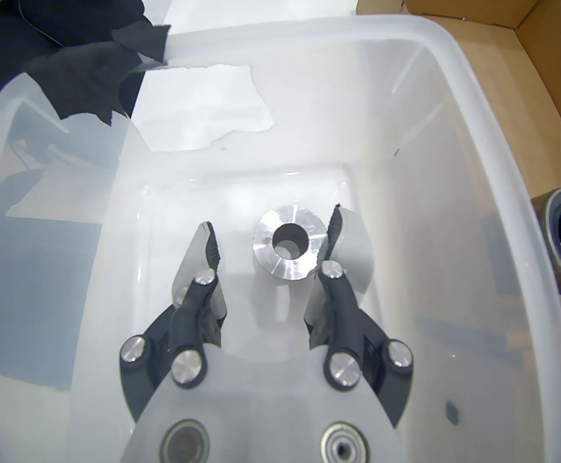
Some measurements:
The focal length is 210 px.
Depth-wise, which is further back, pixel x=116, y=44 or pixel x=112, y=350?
Pixel x=112, y=350
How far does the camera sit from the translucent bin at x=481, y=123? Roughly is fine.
7 centimetres
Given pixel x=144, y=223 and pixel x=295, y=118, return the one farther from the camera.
Pixel x=144, y=223
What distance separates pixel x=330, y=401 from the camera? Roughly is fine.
5 centimetres
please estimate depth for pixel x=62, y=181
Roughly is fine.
11 centimetres
